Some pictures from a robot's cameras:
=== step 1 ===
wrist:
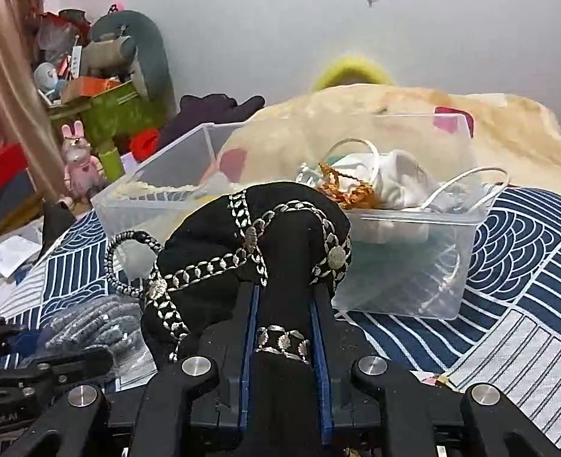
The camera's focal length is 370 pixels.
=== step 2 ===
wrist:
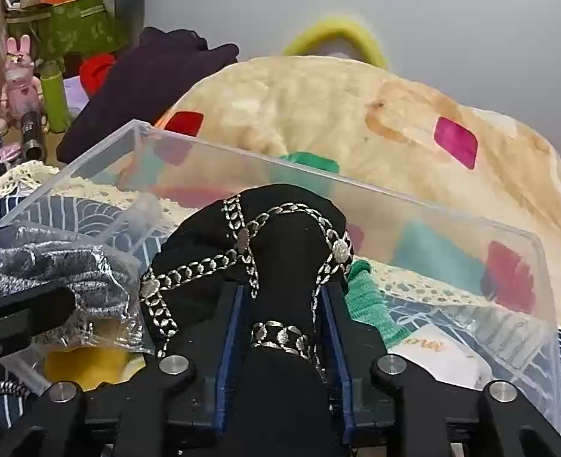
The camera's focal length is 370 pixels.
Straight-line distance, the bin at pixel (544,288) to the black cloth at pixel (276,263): 13 centimetres.
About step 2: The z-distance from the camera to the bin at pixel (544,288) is 14 centimetres.
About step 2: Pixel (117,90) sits 61 centimetres from the camera.
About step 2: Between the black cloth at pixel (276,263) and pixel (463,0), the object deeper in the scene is pixel (463,0).
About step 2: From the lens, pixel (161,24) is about 142 centimetres away.
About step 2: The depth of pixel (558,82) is 102 centimetres.
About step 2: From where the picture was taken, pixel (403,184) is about 47 centimetres away.
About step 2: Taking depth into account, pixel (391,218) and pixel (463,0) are 125 centimetres apart.
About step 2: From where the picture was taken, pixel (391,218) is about 20 centimetres away.
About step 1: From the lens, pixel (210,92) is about 170 centimetres away.
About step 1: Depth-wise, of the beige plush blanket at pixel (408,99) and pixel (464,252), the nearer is pixel (464,252).
